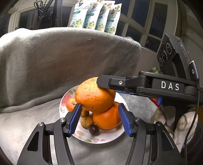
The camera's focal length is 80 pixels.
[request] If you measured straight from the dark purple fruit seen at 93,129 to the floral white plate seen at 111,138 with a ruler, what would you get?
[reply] roughly 4.2 centimetres
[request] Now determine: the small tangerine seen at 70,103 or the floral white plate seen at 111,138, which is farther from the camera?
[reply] the small tangerine
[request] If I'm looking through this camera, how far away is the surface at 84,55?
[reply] roughly 18.7 centimetres
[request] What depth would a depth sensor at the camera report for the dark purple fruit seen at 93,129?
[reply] roughly 13.8 centimetres
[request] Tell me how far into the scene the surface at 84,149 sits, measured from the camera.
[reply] roughly 12.0 centimetres
